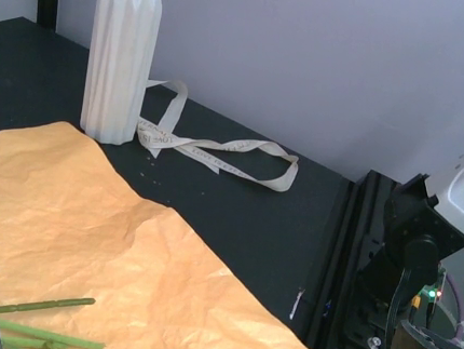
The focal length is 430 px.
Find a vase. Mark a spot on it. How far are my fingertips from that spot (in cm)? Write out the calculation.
Where the fingertips would meet: at (197, 348), depth ≈ 9.6 cm
Vase: at (130, 1), depth ≈ 47.7 cm
Forward = object depth - fingertip depth = 47.7 - 9.6 = 38.1 cm
Right of the fingertips ≈ -7.4 cm
Down from the fingertips ≈ -26.0 cm
Distance = √(forward² + right² + down²) = √(38.1² + (-7.4)² + (-26.0)²) = 46.7 cm
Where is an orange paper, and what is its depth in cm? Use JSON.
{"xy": [12, 215], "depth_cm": 45.3}
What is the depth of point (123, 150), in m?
0.602
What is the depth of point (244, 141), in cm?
69.3
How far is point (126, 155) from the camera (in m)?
0.598
